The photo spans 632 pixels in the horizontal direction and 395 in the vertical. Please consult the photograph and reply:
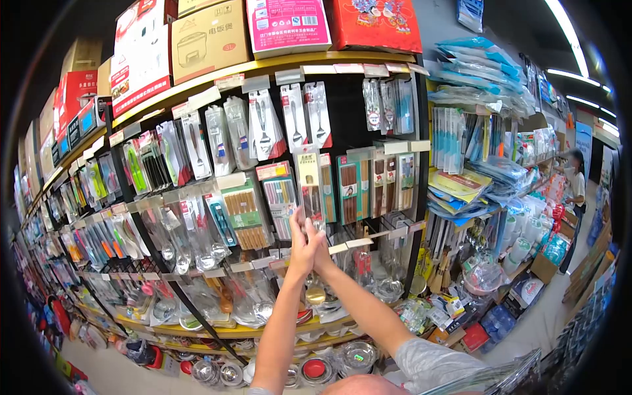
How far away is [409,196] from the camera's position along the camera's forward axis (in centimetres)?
83.0

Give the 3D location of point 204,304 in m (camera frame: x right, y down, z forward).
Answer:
(-0.628, 0.605, 0.902)

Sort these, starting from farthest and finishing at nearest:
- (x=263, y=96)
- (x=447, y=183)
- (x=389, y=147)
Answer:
(x=447, y=183), (x=389, y=147), (x=263, y=96)

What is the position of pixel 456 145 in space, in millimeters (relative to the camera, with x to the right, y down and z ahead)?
(564, -210, 653)

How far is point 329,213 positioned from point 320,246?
0.464 metres

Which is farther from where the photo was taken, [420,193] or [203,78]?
[420,193]

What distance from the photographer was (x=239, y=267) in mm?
743

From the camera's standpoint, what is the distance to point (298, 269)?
1.324ft

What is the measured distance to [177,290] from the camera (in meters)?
0.739

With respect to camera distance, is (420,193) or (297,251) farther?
(420,193)

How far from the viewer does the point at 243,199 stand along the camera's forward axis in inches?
26.63

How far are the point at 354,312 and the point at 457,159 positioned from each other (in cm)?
69.8

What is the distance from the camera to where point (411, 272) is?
3.088ft

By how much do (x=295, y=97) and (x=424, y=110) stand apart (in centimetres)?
46.0

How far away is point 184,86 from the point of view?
43.9 cm

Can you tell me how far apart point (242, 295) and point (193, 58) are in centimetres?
103.0

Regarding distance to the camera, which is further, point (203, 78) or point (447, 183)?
point (447, 183)

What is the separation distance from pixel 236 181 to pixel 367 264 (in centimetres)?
77.1

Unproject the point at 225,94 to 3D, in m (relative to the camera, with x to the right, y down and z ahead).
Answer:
(-0.269, -0.305, 0.504)

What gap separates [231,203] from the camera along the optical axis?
66.8 centimetres

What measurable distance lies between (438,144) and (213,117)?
2.932 feet

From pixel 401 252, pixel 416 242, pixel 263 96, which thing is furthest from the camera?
pixel 401 252

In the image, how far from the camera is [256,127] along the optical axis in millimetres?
560
